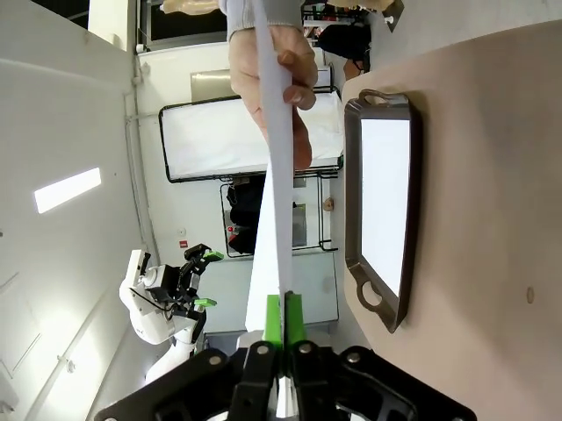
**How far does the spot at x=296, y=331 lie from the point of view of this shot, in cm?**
I'd estimate 11.6 cm.

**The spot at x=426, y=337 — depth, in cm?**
42.8 cm, roughly.

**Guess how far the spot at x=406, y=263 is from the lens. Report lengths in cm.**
Its depth is about 45.0 cm.

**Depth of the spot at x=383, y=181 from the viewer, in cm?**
It's 54.1 cm away.

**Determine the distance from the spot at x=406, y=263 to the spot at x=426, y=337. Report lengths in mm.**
It comes to 121 mm.

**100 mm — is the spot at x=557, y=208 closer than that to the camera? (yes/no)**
No

